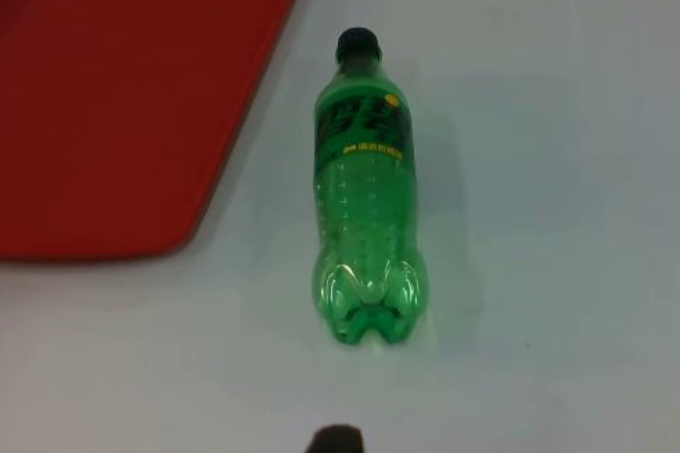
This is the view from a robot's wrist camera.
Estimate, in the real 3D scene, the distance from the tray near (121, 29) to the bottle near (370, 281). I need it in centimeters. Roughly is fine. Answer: They're about 35 cm apart.
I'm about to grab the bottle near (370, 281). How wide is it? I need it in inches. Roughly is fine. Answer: Probably around 2 in.
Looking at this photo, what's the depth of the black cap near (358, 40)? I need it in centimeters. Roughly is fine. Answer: 57 cm or so.
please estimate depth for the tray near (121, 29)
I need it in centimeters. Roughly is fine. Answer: I'd say 65 cm.
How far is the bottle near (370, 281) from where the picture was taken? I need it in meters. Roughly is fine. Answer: Looks like 0.44 m.
